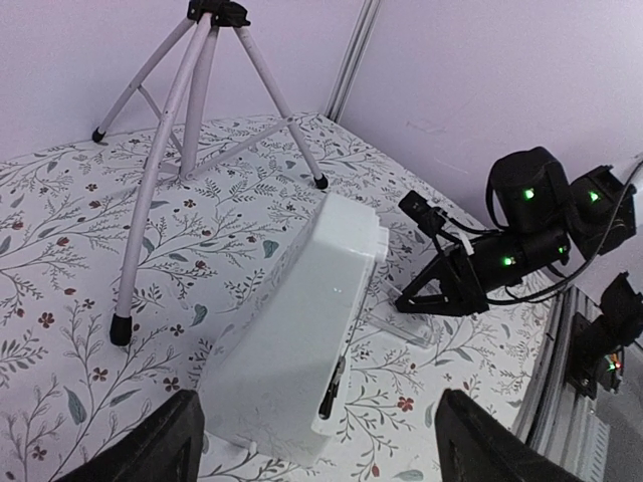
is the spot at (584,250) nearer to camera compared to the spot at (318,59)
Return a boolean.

true

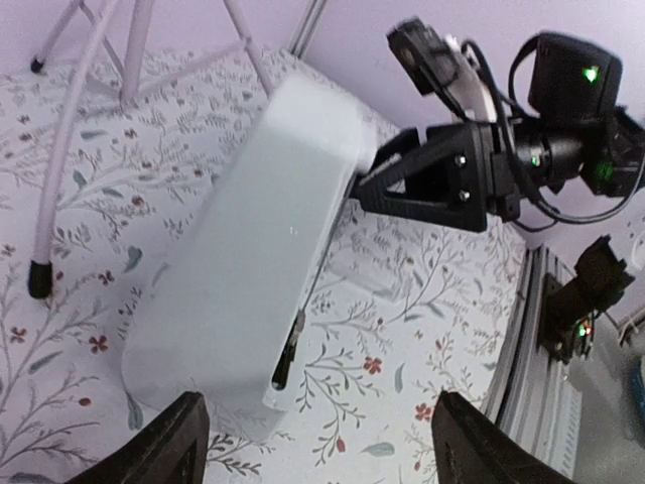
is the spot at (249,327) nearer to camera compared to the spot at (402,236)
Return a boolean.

true

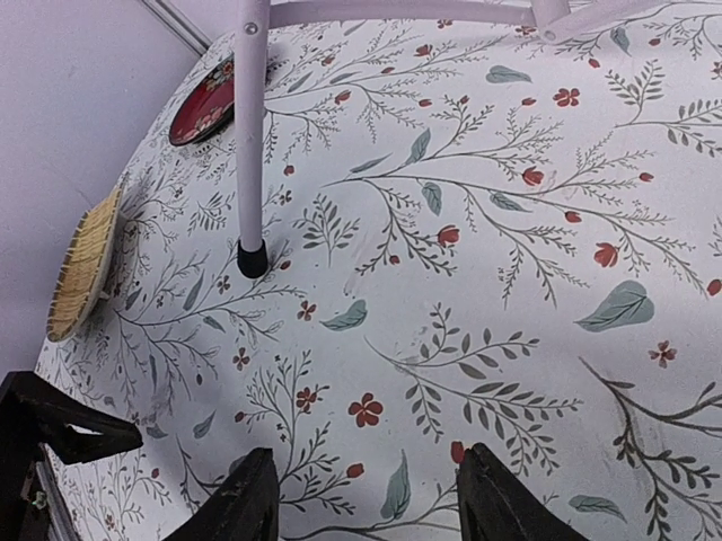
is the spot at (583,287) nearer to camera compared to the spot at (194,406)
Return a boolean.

true

